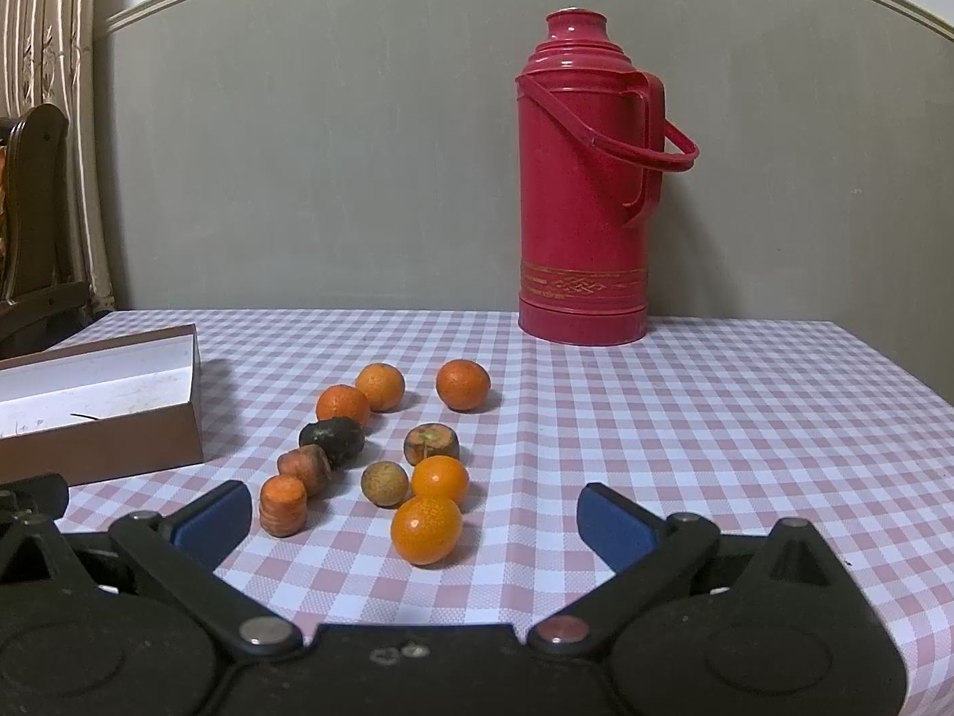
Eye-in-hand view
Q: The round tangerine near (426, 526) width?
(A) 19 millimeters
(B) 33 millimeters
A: (B)
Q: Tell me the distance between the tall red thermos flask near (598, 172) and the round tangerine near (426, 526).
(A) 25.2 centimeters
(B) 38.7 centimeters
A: (B)
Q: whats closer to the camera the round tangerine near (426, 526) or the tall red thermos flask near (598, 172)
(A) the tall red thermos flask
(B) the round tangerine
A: (B)
